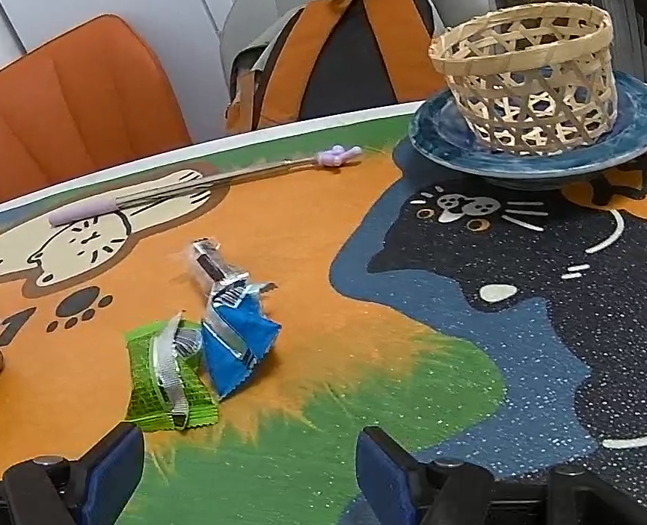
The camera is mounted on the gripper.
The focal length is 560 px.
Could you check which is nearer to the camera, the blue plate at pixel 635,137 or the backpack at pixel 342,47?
blue plate
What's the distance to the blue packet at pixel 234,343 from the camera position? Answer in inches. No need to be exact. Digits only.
9
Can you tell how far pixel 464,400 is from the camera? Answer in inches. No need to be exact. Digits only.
8
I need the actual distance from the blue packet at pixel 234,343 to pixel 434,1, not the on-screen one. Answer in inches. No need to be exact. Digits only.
24
